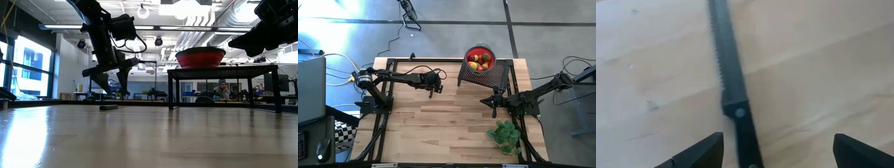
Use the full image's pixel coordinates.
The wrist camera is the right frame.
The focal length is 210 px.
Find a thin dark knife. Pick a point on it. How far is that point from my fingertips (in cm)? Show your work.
Where the fingertips would meet: at (777, 145), depth ≈ 11.0 cm
Thin dark knife: at (744, 135), depth ≈ 15.0 cm
Forward = object depth - fingertip depth = 15.0 - 11.0 = 4.0 cm
Right of the fingertips ≈ -2.1 cm
Down from the fingertips ≈ 0.0 cm
Distance = √(forward² + right² + down²) = √(4.0² + (-2.1)² + 0.0²) = 4.5 cm
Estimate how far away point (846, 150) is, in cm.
8.7
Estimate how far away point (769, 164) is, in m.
0.160
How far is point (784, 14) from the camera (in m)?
0.171
